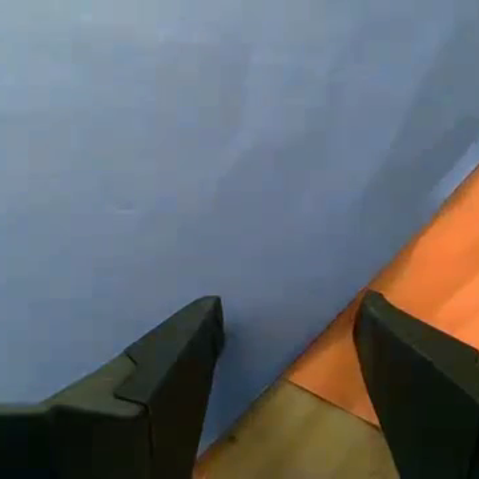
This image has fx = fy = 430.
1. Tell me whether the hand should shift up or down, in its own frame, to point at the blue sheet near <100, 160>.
Up.
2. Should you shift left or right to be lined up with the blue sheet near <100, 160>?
Left.
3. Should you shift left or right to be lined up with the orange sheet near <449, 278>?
Right.
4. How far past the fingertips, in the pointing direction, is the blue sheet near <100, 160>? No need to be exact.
3 cm.
